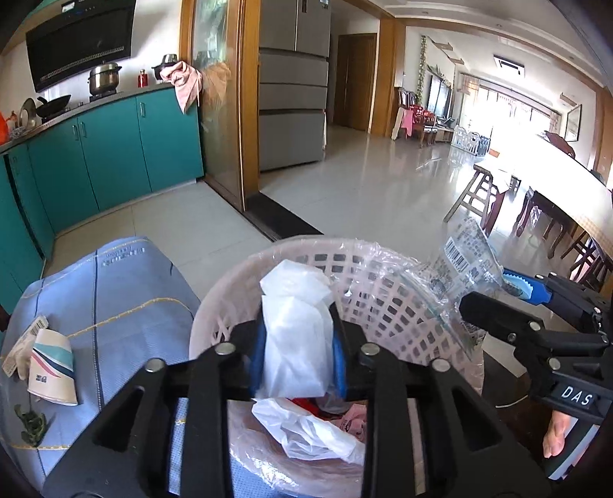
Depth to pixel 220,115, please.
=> 112.1 cm
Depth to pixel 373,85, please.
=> 331.9 cm
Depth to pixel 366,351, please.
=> 7.2 cm
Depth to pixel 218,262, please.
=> 96.1 cm
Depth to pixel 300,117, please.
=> 166.3 cm
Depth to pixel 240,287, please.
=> 23.4 cm
